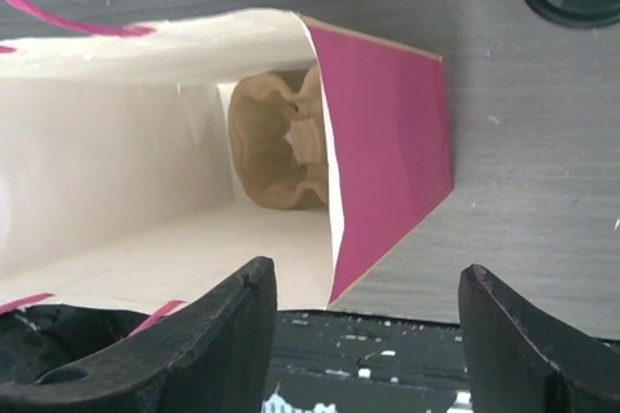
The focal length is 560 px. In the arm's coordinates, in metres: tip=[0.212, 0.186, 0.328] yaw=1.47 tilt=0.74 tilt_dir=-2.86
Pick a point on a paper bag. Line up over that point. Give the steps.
Paper bag: pixel (80, 202)
Where the gripper would land: (500, 155)
Offset right in the image ≈ -0.235 m
Offset up in the image ≈ -0.018 m
Image right, in the arm's axes = (cos(yaw), sin(yaw)) = (cos(1.47), sin(1.47)) = (0.101, 0.995)
Image up, in the arm's axes = (-sin(yaw), cos(yaw)) = (-0.995, 0.101)
Move = offset right · image right + offset up · image up = -0.235 · (0.101, 0.995) + (-0.018) · (-0.995, 0.101) = (-0.006, -0.236) m
Target = tip + move = (0.212, 0.186) + (-0.006, -0.236) = (0.206, -0.050) m
Length of the move = √((-0.006)² + (-0.236)²) = 0.236 m
Lined up to begin with (within 0.02 m)? 0.236 ≥ 0.02, so no
